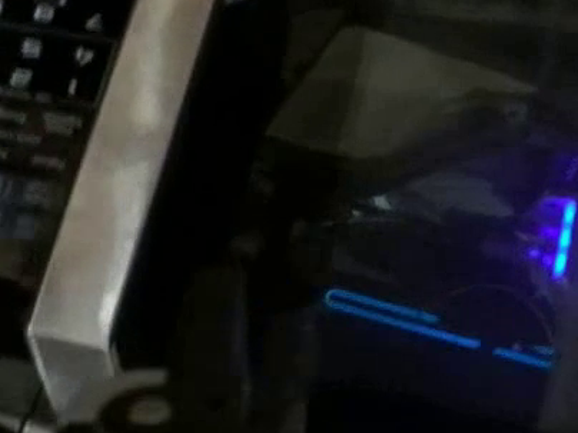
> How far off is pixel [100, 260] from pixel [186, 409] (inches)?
7.4 inches
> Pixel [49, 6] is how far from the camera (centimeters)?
37.2 centimeters
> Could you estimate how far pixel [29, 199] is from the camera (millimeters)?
350 millimeters
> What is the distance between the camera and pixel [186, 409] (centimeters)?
11.9 centimeters
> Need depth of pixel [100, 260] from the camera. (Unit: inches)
11.8 inches
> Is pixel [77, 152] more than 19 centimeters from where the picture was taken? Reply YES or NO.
YES
